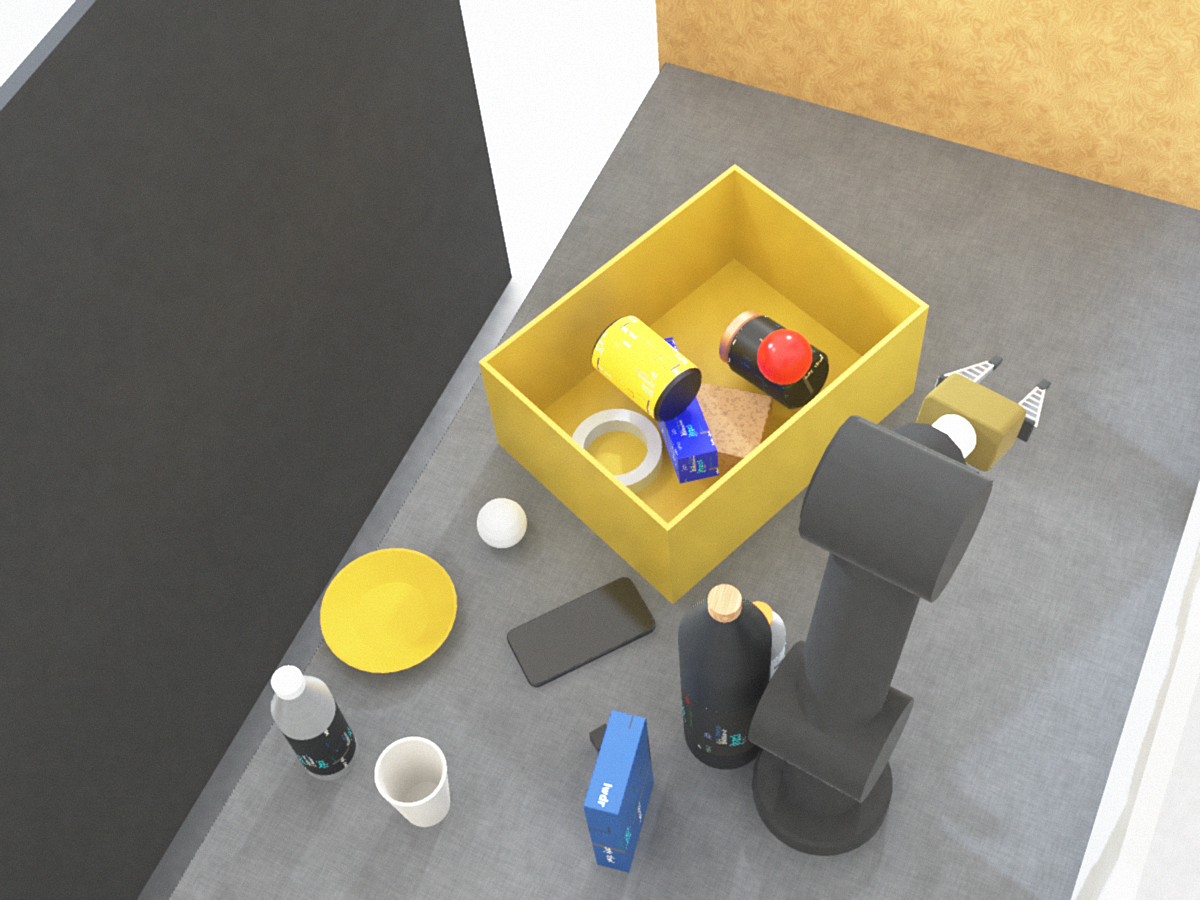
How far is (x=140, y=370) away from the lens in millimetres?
1848

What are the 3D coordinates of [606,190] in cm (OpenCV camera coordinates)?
(0.9, -34.3, 206.5)

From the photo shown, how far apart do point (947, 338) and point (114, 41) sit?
1.010 meters

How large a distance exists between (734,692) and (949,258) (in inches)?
29.78

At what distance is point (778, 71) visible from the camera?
2101 mm

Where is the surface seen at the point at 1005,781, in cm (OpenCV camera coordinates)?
(41.7, 34.1, 160.5)

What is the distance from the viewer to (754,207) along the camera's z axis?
1.865m

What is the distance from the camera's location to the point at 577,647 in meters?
1.709

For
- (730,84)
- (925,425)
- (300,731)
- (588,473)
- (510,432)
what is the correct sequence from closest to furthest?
(925,425)
(300,731)
(588,473)
(510,432)
(730,84)

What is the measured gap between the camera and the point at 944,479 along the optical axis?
1.199 meters

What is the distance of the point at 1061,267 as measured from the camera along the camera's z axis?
1946 millimetres

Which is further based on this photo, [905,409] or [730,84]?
[730,84]

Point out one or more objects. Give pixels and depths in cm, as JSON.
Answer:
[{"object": "bottle", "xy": [723, 676], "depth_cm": 143.4}, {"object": "plate", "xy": [388, 610], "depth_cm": 175.4}]

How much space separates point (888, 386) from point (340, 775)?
2.456ft

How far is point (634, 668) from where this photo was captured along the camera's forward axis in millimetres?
1700

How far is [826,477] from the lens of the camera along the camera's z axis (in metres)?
1.214

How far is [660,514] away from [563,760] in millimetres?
312

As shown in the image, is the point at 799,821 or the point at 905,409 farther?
the point at 905,409
